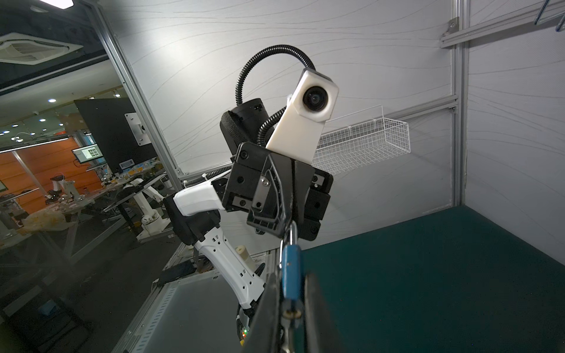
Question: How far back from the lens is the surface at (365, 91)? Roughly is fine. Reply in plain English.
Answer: Maybe 26 inches.

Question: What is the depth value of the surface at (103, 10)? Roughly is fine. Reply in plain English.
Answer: Close to 22 inches.

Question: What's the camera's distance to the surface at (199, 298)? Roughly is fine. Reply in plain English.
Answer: The depth is 28 inches.

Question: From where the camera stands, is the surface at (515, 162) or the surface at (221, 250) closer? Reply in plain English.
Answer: Going with the surface at (221, 250).

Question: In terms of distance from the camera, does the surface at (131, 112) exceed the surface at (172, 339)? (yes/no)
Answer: Yes.

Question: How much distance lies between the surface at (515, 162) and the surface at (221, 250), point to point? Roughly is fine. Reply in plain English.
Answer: 33 inches

